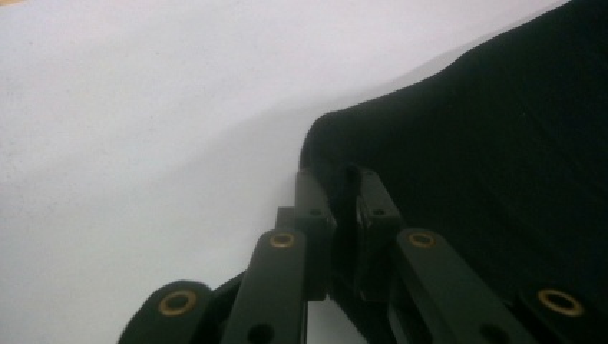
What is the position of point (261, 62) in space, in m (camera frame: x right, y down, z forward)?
(-0.023, -0.058, 0.164)

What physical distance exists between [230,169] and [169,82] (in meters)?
0.053

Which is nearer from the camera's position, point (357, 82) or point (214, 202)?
point (214, 202)

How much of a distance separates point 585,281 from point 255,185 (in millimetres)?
171

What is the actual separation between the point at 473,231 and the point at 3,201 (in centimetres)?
19.9

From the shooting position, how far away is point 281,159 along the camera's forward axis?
0.486 ft

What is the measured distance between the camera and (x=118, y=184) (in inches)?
5.10

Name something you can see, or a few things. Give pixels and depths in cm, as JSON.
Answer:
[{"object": "black garment", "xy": [488, 165], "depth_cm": 16.5}]

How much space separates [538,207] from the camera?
165 mm

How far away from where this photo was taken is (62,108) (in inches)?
5.33

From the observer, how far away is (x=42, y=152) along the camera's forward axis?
0.419 feet

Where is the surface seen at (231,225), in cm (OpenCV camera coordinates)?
(-3.1, 2.3, 13.3)

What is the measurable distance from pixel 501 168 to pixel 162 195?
0.170 metres

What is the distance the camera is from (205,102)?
0.150 m

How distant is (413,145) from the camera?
0.157 m

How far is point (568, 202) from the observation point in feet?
0.558

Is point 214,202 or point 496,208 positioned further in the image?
point 496,208
